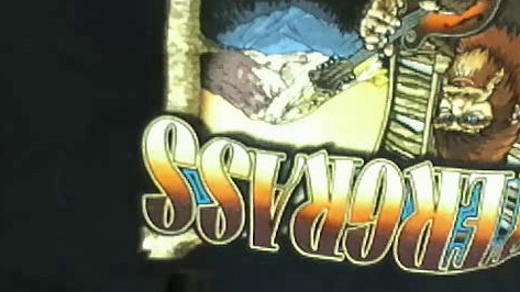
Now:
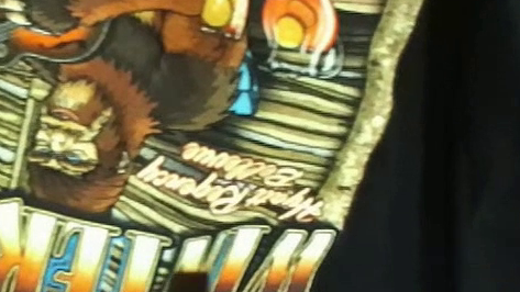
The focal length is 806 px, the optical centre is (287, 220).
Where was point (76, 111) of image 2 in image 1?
[472, 77]
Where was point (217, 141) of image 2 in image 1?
out of view
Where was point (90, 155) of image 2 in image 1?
[486, 113]
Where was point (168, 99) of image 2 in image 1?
out of view
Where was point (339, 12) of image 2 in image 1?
out of view
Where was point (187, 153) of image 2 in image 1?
out of view
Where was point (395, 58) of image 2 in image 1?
out of view
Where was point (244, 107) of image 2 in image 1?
out of view
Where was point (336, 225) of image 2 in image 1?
out of view
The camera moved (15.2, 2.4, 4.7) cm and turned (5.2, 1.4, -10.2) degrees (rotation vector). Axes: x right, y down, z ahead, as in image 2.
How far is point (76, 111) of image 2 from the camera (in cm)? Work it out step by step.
Match in image 1: (472, 77)
Lens distortion: small
With the camera's turn undone = (472, 77) rotated by (-5.2, -1.4, 10.2) degrees = (465, 184)
Disparity in x = 465 - 76 = 389 px
Pixels from centre = 465 - 287 = 178 px
Depth = (focal length · move right - pixels from centre · move ahead) / disparity = (806 · 15.2 - 178 · 4.7) / 389 = (12251.2 - 836.6) / 389 = 11414.6 / 389 = 29.3 cm
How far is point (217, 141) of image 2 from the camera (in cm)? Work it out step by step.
Match in image 1: out of view, so can't triangulate
Depth by eye ≈ 29.6 cm
